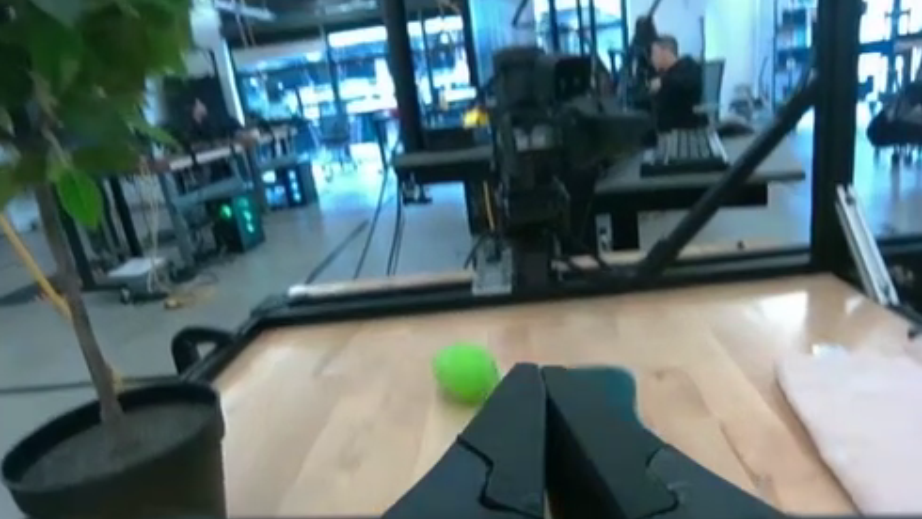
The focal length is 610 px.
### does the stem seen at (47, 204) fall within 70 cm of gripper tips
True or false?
True

